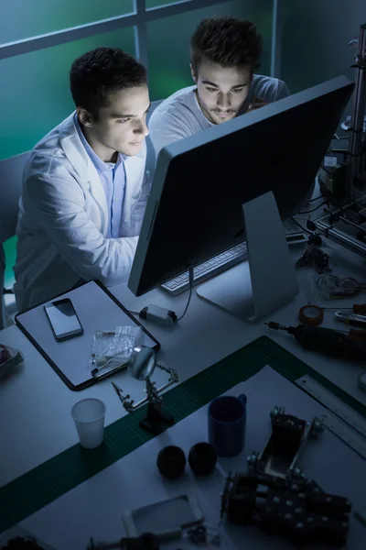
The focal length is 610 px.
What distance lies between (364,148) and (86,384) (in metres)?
1.06

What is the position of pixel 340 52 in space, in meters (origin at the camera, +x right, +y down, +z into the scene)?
(0.80, -1.13, 3.11)

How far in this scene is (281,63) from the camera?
3.35m

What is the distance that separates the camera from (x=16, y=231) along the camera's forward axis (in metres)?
2.17

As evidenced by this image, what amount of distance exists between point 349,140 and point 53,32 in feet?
4.22

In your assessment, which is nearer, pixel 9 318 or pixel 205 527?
pixel 205 527

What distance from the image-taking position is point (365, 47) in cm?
168

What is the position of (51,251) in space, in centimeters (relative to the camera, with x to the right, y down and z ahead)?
(-44, -8, 204)

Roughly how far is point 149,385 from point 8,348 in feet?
1.32

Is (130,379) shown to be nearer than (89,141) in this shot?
Yes

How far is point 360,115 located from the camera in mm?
1758

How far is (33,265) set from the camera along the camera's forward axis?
2098 millimetres

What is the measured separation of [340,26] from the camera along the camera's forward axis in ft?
10.00

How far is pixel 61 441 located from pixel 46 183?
32.9 inches

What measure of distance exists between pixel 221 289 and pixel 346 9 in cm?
197

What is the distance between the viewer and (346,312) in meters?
1.59

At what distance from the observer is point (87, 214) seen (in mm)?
1978

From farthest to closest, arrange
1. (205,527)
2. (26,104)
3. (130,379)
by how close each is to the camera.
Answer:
1. (26,104)
2. (130,379)
3. (205,527)

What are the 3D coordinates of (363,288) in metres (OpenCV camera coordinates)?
(0.49, 0.04, 1.67)

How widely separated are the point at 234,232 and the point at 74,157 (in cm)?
65

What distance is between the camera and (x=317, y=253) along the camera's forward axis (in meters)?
1.77

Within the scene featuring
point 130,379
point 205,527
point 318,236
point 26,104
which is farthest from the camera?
point 26,104
